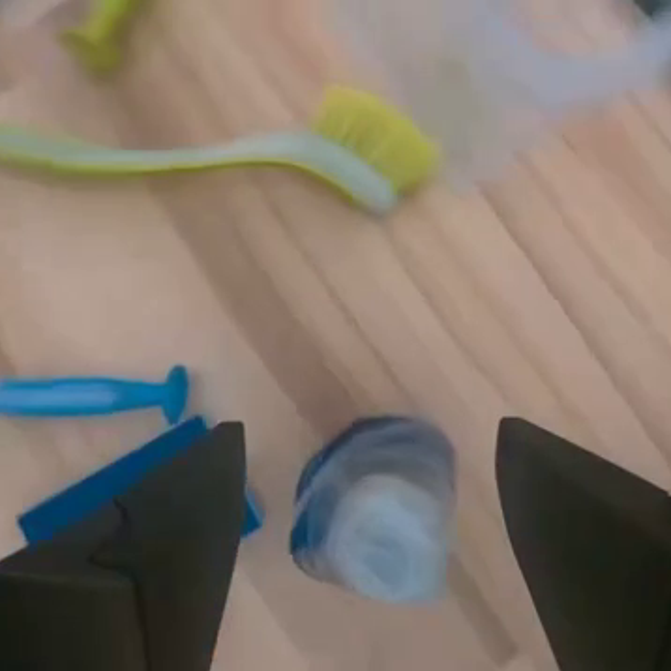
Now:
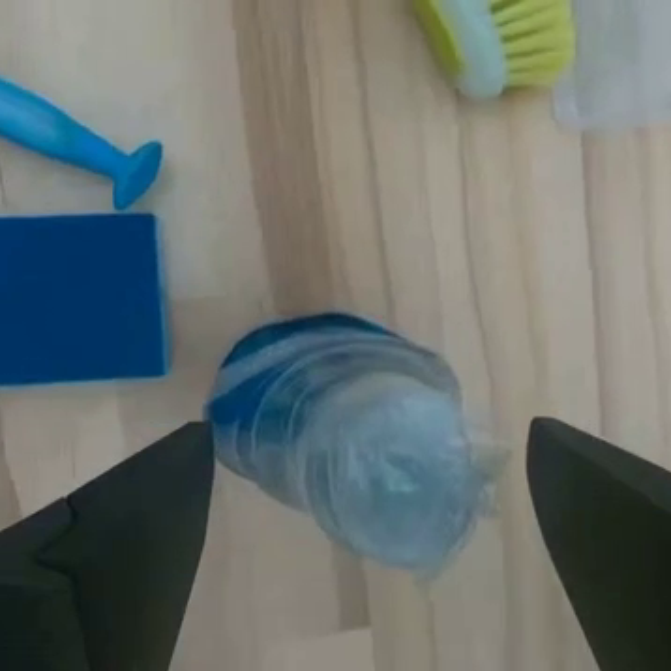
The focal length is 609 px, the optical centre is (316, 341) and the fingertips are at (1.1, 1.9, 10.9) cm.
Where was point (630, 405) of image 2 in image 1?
[649, 384]
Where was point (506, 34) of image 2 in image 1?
[374, 162]
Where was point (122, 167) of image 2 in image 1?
[163, 394]
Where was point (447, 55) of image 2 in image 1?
[349, 199]
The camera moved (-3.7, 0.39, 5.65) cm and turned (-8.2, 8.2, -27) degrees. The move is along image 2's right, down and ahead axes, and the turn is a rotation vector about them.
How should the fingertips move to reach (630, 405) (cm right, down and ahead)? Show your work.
Same point in image 1: (649, 384)
Lens distortion: small
Without the rotation = (649, 384) rotated by (8.2, -8.2, 27) degrees = (511, 416)
Disparity in x = 511 − 630 = -119 px
Pixels from centre = 511 − 316 = 195 px
Depth = (focal length × move right − pixels from centre × move ahead) / disparity = (609 × (-3.7) − 195 × 5.65) / (-119) = (-2253.3 − 1101.75) / (-119) = -3355.05 / (-119) = 28.2 cm
Right of the camera ≈ 14.7 cm
Down from the camera ≈ 3.0 cm
From the fingertips = (right, down, depth) − fingertips = (14.7, 3.0, 28.2) − (1.1, 1.9, 10.9) = (13.6, 1.1, 17.3) cm
Between the fingers? no
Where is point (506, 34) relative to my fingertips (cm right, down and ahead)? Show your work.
Same point in image 1: (374, 162)
Lens distortion: small
Without the rotation = (374, 162) rotated by (8.2, -8.2, 27) degrees = (389, 97)
Disparity in x = 389 − 506 = -117 px
Pixels from centre = 389 − 316 = 73 px
Depth = (focal length × move right − pixels from centre × move ahead) / disparity = (609 × (-3.7) − 73 × 5.65) / (-117) = (-2253.3 − 412.45) / (-117) = -2665.75 / (-117) = 22.8 cm
Right of the camera = (x − centre x) × depth / focal length = (506 − 316) × 22.8 / 609 = 7.1 cm
Down from the camera = (y − centre y) × depth / focal length = (34 − 341) × 22.8 / 609 = -11.5 cm
From the fingertips = (right, down, depth) − fingertips = (7.1, -11.5, 22.8) − (1.1, 1.9, 10.9) = (6.0, -13.4, 11.9) cm
Between the fingers? no
